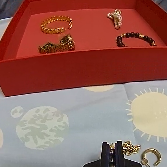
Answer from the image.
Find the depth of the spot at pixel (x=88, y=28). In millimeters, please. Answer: It's about 308 millimeters away.
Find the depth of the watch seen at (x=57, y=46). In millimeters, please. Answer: It's about 244 millimeters away.
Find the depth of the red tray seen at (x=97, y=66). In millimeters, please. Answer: It's about 184 millimeters away.
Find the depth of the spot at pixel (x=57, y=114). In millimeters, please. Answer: It's about 176 millimeters away.
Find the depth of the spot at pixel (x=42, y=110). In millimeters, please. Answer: It's about 181 millimeters away.
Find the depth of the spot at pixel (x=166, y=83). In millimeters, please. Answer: It's about 206 millimeters away.
